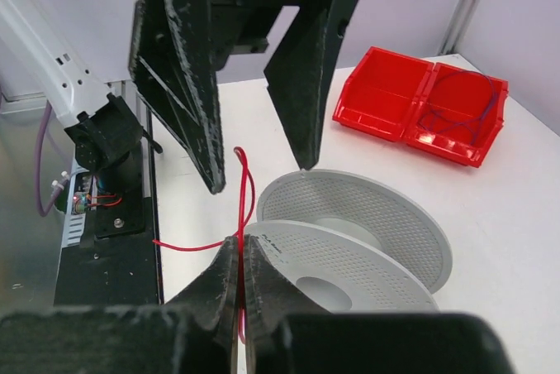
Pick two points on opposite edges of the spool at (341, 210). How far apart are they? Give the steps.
True span ≈ 17.1 cm
Edges: (273, 182), (451, 256)
Apparent span = sqrt((451 - 273)^2 + (256 - 182)^2) = 193 px
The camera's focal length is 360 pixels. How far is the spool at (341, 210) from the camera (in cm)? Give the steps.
Distance = focal length * true span / apparent span = 360 * 17.1 / 193 = 31.9 cm
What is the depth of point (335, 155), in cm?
59.9
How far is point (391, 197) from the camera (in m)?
0.289
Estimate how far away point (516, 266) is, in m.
0.459
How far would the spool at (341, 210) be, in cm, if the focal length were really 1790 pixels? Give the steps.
Distance = focal length * true span / apparent span = 1790 * 17.1 / 193 = 158.6 cm
